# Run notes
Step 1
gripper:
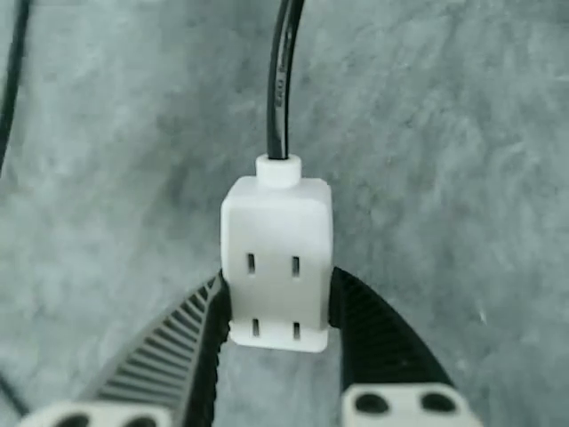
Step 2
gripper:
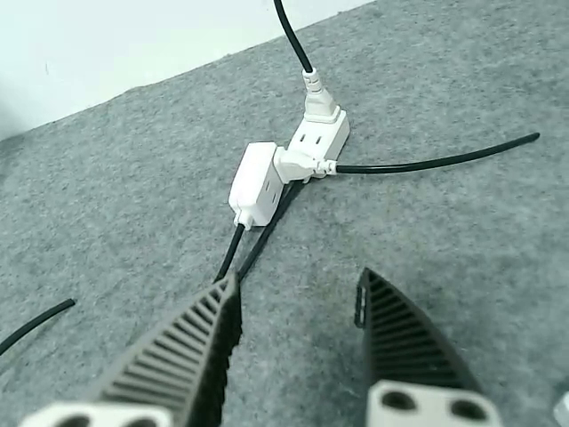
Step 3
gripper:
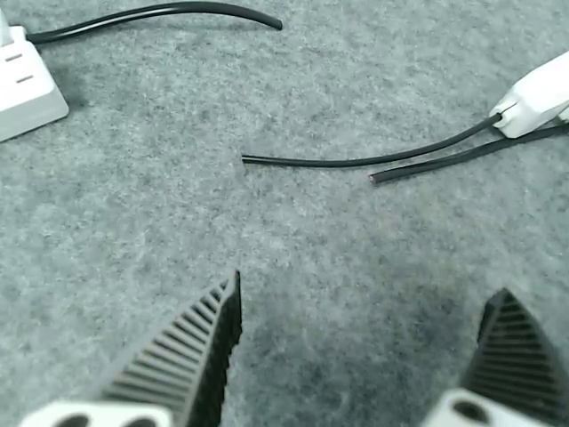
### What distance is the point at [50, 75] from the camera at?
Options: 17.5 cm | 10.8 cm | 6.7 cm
17.5 cm

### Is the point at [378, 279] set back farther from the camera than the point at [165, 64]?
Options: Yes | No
No

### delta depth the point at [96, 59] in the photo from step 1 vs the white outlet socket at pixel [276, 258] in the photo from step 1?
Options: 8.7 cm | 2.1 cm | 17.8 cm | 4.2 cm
4.2 cm

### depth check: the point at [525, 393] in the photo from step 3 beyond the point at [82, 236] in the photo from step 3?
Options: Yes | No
No

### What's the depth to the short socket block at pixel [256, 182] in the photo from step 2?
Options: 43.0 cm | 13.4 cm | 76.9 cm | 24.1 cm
24.1 cm

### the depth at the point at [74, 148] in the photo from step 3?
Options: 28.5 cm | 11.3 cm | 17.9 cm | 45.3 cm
17.9 cm

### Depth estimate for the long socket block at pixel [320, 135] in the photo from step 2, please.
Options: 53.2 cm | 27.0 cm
27.0 cm

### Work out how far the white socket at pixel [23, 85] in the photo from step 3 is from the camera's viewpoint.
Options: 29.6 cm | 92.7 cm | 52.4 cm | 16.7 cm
16.7 cm

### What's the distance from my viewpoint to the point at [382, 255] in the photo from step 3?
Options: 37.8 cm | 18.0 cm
18.0 cm

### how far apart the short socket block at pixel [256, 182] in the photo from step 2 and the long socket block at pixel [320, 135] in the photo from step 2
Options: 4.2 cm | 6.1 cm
6.1 cm

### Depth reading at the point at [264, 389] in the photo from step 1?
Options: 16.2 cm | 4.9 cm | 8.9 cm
16.2 cm

